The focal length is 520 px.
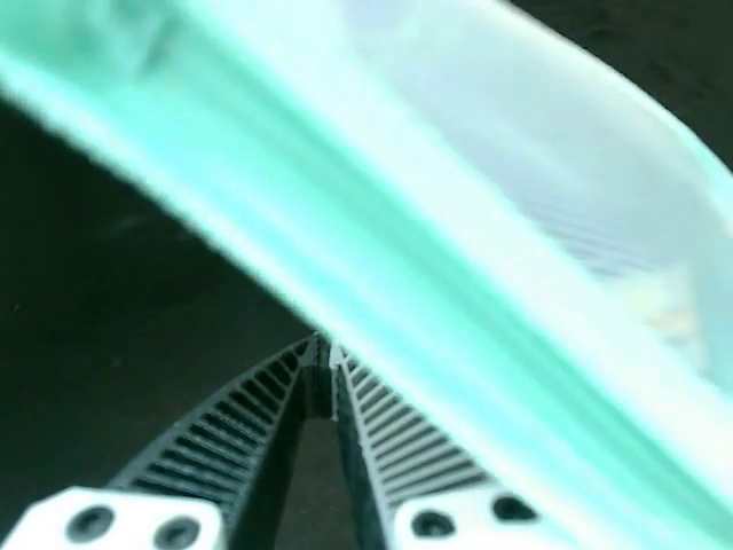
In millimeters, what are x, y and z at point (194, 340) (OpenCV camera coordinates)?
(-74, 34, 240)

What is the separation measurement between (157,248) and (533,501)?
0.203 metres

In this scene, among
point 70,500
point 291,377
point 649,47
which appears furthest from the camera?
point 649,47

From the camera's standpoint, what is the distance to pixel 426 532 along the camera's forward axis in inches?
2.96

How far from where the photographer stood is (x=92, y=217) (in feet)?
0.801

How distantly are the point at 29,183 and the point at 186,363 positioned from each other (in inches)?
4.49

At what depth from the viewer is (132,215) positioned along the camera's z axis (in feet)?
0.792

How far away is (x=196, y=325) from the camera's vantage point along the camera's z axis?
240 mm

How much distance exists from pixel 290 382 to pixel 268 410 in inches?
0.47

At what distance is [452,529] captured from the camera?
0.244 ft

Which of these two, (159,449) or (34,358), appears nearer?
(159,449)

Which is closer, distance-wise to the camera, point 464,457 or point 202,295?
point 464,457

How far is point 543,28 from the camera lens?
0.214m

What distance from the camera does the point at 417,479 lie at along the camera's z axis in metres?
0.086

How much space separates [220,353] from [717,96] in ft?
0.771

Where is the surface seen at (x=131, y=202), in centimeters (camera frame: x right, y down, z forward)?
(-10.3, -3.0, 24.1)

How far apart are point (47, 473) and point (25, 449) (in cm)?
1.6

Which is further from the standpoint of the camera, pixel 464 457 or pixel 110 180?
pixel 110 180

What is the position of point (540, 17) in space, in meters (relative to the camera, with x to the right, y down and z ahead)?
(0.076, -0.102, 0.214)

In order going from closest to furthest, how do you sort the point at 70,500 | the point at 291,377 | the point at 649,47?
the point at 70,500
the point at 291,377
the point at 649,47

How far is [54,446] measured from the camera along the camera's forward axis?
250 mm

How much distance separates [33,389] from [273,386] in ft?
0.649

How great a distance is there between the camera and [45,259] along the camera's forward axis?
0.813 feet
